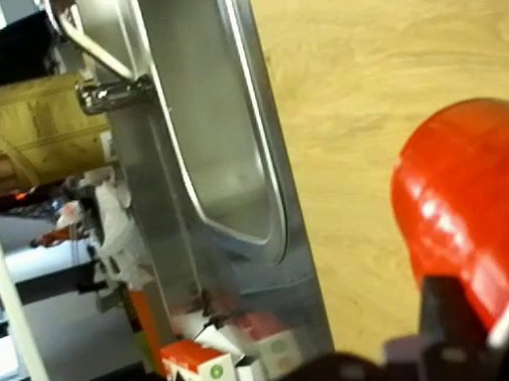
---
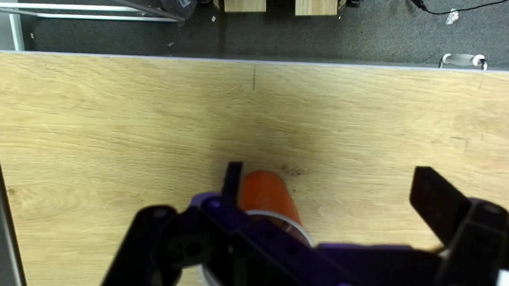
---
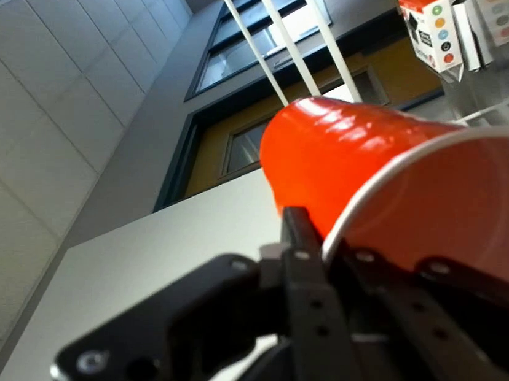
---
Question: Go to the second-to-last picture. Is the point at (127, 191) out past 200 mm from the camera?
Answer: yes

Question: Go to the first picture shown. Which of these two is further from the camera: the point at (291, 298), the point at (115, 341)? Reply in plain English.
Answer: The point at (115, 341) sits farther back.

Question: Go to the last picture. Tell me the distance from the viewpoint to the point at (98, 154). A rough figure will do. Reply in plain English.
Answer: Approximately 3216 mm.

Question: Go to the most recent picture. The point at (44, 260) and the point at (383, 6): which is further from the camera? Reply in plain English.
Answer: Farther: the point at (383, 6)

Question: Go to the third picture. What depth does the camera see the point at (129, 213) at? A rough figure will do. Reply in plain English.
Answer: It's 2895 mm away.

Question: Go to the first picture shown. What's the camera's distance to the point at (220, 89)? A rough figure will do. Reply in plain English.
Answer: The camera is 1031 mm from the point at (220, 89).

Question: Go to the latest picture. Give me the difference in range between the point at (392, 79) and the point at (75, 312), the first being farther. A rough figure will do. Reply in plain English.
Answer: By about 1729 mm.

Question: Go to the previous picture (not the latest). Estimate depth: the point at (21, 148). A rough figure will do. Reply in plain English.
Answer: About 372 mm from the camera.

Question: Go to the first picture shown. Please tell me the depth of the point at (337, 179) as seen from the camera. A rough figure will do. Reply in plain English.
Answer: Estimated at 619 mm.

